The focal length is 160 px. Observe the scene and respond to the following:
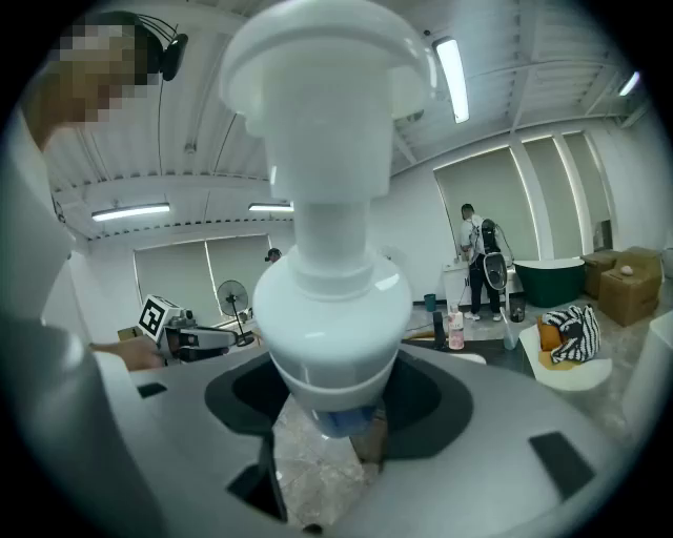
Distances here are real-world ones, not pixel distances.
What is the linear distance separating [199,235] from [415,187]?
15.480ft

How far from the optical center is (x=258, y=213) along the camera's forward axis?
11.347 ft

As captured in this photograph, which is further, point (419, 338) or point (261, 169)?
point (261, 169)

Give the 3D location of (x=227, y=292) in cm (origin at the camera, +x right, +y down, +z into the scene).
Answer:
(-222.2, 51.7, 287.7)

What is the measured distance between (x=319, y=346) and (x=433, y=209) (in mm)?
3211

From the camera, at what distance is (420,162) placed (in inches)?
88.87

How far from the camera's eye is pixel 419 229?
2.740 meters

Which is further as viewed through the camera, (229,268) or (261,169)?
(229,268)

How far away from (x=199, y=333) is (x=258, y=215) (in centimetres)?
402.6

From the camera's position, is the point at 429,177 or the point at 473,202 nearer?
the point at 473,202

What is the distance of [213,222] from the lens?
3.086m

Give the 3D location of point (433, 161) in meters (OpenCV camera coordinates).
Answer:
(1.779, -1.935, 2.299)

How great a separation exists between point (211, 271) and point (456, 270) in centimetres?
482.5

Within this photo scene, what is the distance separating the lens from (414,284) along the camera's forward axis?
9.643ft

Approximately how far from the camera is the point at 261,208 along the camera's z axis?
2.399 meters

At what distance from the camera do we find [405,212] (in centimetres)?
284.5

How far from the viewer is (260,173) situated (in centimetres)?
199.8

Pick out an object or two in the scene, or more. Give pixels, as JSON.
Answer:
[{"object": "white bottle", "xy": [328, 294]}]
